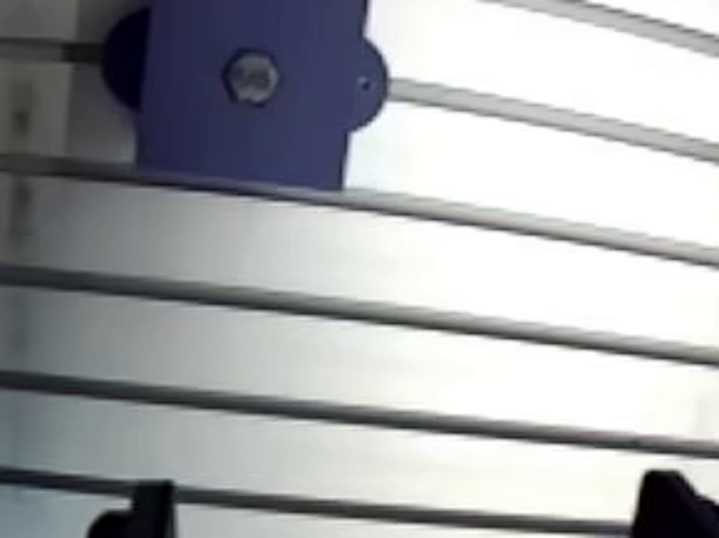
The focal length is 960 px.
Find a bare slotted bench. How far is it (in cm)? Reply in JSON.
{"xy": [437, 363], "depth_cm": 43.3}
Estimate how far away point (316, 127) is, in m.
0.324
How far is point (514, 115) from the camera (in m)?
0.396
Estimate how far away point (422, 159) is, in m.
0.397
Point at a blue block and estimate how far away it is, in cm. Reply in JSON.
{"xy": [187, 125], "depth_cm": 32.2}
